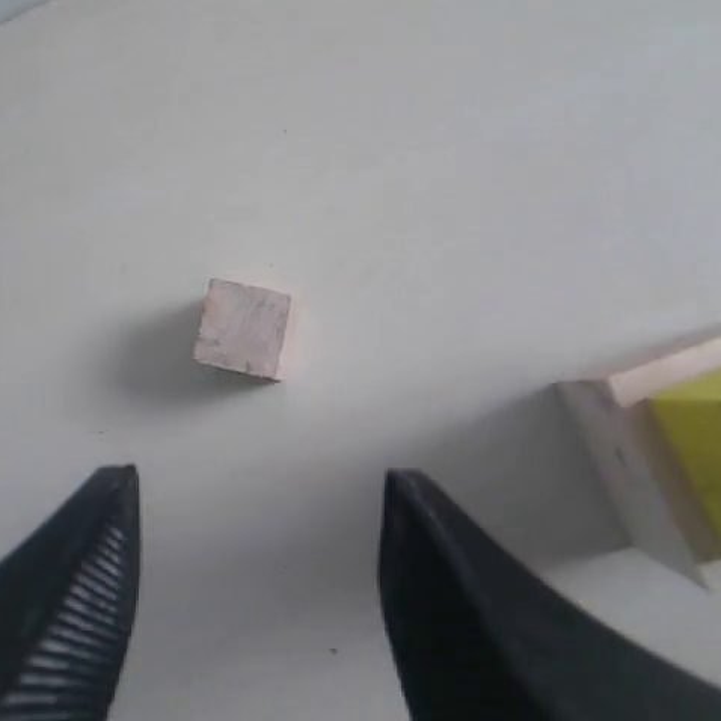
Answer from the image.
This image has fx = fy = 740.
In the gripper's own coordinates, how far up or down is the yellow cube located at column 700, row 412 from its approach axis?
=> 3.0 centimeters down
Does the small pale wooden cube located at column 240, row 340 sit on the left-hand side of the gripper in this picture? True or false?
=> true
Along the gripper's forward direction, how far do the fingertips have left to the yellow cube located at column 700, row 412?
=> 9.9 centimeters
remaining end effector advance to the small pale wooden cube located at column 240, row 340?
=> 20.1 centimeters
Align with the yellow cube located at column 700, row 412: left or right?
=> right
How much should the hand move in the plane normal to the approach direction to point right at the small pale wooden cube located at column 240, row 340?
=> 1.0 centimeters to the left, 4.8 centimeters down
